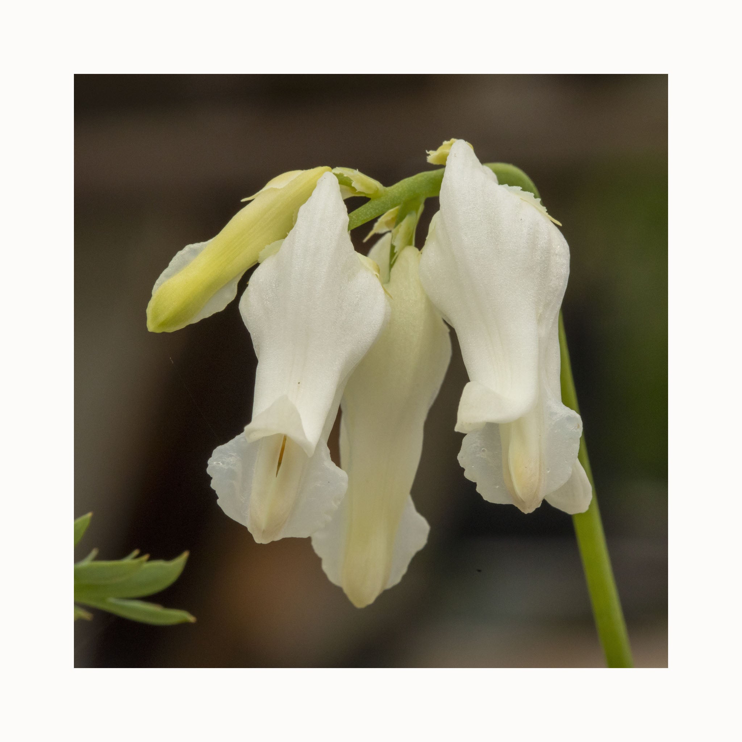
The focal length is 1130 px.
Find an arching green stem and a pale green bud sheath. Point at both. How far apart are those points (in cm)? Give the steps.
Arching green stem: at (594, 544), depth ≈ 7.5 cm
Pale green bud sheath: at (230, 251), depth ≈ 6.0 cm
Difference across the image ≈ 2.9 cm
Depth difference = 7.5 − 6.0 = 1.5 cm
Distance = √(difference across the image² + depth difference²) = √(2.9² + 1.5²) = 3.3 cm
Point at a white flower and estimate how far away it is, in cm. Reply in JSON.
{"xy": [506, 335], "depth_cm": 5.9}
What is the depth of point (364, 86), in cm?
9.2
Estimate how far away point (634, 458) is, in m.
0.100
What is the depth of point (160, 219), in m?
0.094
